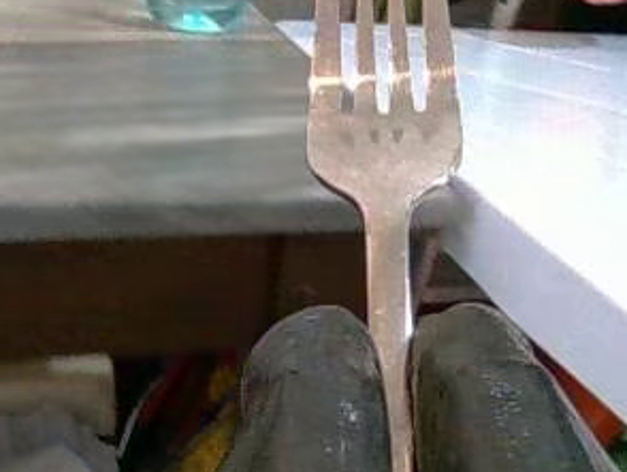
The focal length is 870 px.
From the lens, the fork at 384,105 is about 5.2 inches away.
Along the camera's viewing axis, the spot at pixel 425,432 is 3.1 inches out.
From where the picture was taken, the spot at pixel 212,229 is about 14.6 inches away.
